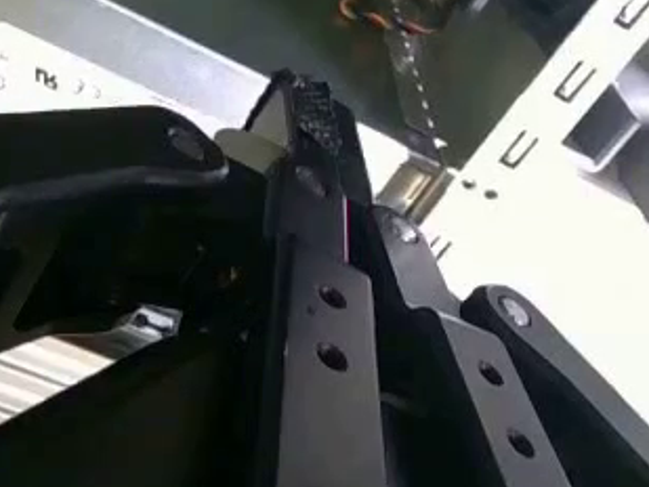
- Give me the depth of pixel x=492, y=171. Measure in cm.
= 21.7
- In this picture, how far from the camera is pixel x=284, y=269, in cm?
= 9.4
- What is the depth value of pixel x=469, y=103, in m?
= 0.233
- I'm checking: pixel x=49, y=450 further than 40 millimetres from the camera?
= Yes.
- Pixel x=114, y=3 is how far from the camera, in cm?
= 20.2
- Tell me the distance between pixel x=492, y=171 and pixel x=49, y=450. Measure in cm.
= 16.7
